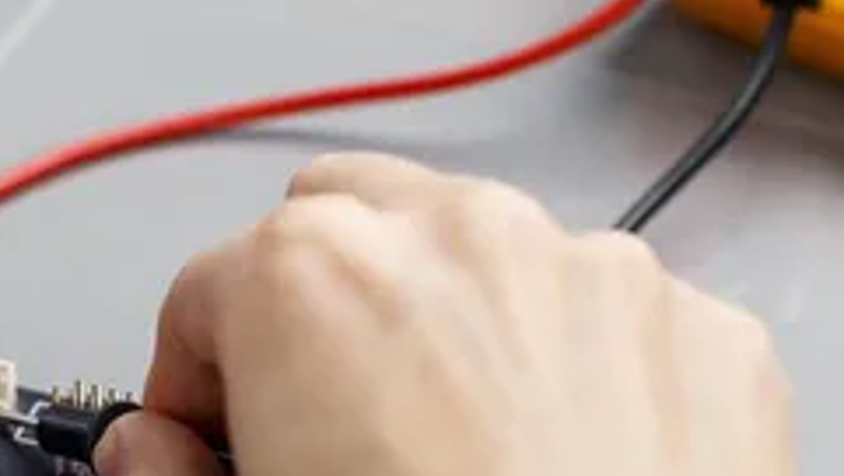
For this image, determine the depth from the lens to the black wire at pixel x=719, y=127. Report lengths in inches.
Approximately 33 inches

